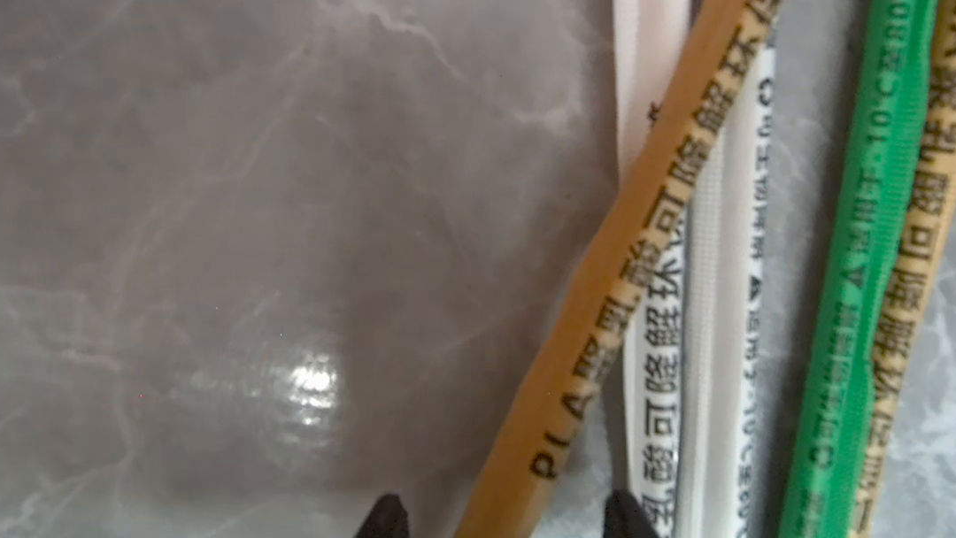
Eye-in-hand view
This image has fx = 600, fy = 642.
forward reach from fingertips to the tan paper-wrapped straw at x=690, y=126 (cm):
1.6
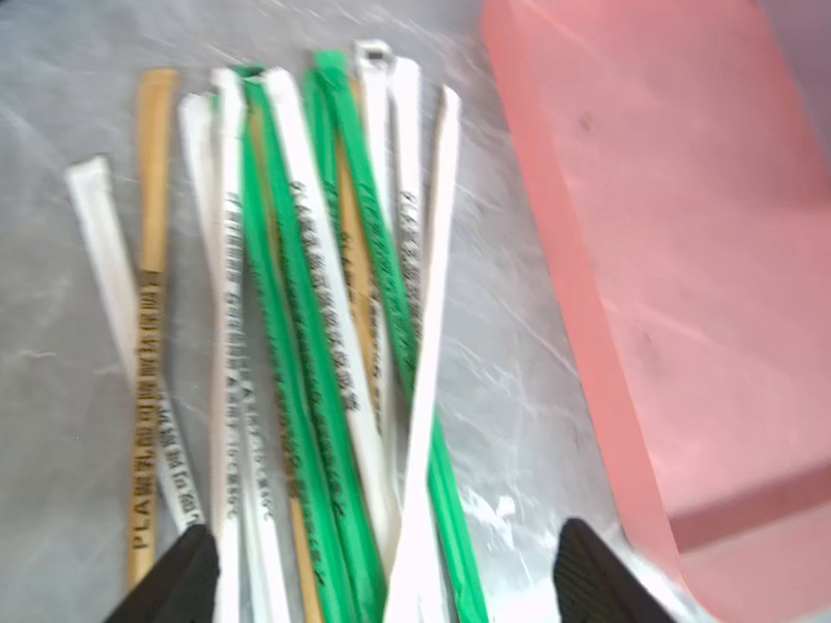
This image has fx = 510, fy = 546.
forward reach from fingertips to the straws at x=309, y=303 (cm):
11.4
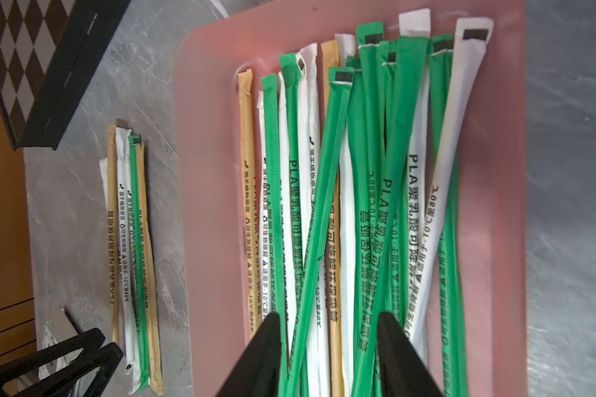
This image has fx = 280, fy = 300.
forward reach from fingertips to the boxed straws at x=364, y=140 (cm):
8.6
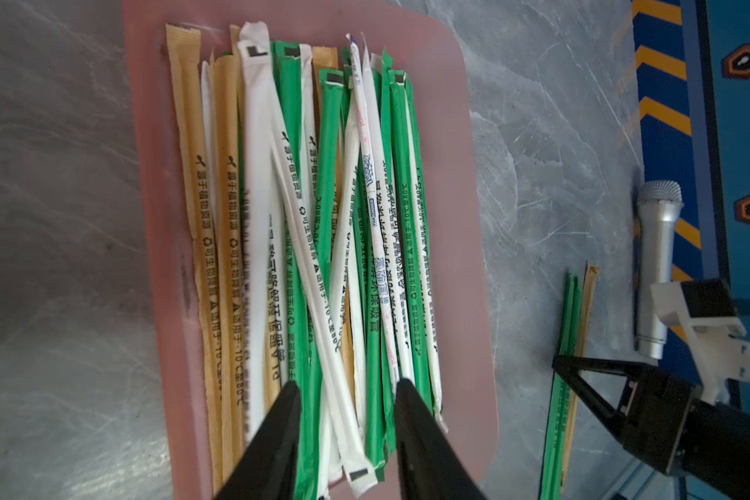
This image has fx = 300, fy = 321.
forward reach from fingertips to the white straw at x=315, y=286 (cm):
6.7
